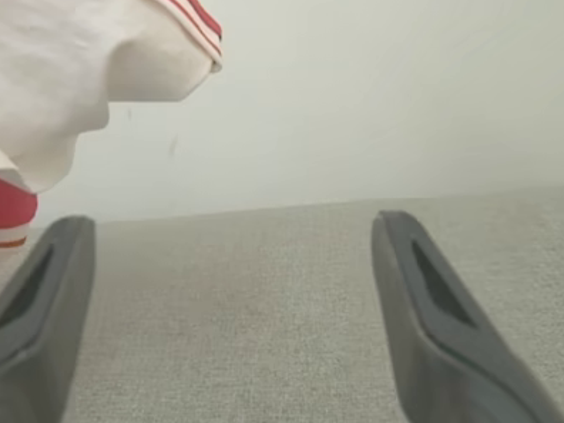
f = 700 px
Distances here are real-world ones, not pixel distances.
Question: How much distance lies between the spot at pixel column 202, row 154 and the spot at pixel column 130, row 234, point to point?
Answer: 18.0 centimeters

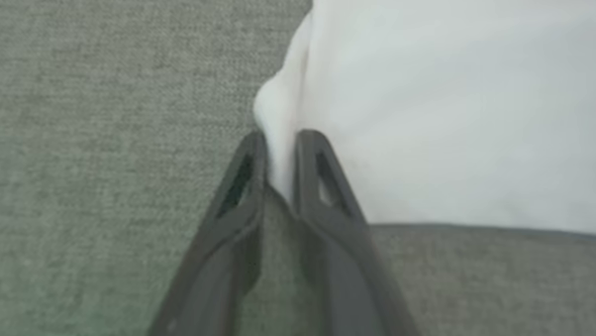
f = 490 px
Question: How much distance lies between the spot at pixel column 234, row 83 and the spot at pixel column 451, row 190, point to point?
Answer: 5.5 centimeters

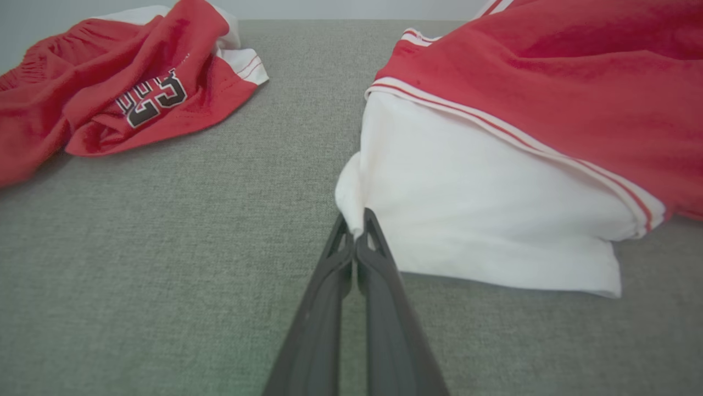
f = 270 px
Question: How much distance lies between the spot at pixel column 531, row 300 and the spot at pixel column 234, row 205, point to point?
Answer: 14.3 centimeters

